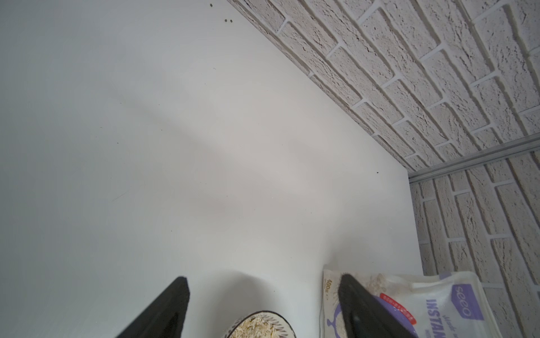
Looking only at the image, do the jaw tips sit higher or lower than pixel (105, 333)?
The jaw tips are higher in the image.
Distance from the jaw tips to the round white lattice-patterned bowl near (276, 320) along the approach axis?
6.6 cm in the pointing direction.
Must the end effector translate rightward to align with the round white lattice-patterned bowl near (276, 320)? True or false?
True.
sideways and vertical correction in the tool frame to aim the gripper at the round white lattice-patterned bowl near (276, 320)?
It's 1.2 cm right and 16.4 cm down in the gripper's frame.
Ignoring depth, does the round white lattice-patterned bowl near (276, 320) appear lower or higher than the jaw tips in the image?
The round white lattice-patterned bowl near (276, 320) is lower in the image.
